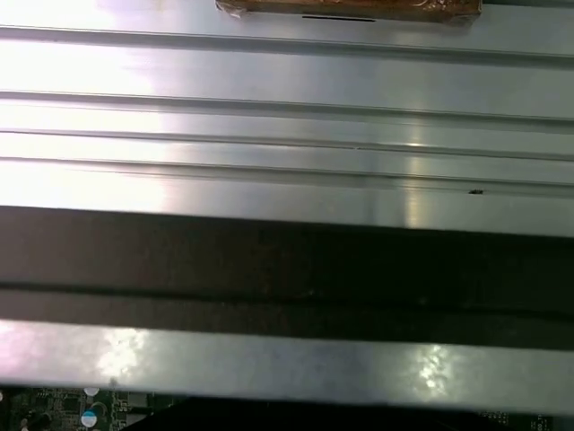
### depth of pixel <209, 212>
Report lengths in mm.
224 mm

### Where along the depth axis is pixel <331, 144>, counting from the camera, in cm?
22.3 cm

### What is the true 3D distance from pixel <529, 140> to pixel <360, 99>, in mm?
111 mm

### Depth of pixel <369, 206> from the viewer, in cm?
22.5 cm

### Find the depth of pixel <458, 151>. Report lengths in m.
0.224 m

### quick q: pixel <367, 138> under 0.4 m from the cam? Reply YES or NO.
YES

